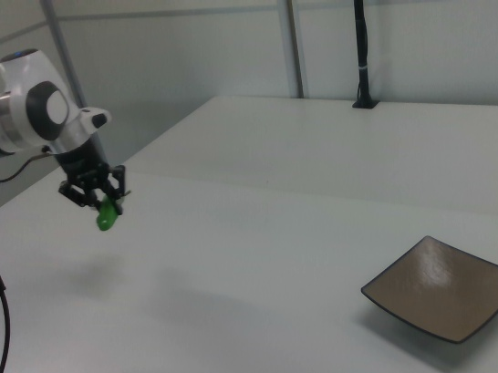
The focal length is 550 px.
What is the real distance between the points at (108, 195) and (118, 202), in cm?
2.7
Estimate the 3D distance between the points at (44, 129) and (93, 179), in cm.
20.3
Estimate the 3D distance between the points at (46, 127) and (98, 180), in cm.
20.8
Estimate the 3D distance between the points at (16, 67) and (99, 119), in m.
0.18
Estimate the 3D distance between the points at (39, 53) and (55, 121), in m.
0.13
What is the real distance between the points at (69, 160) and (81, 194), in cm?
11.9
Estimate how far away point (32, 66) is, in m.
0.91
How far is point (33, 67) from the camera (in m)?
0.92
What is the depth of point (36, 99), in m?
0.88
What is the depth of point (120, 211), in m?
1.15
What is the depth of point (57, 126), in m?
0.91
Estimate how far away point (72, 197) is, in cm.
110.8
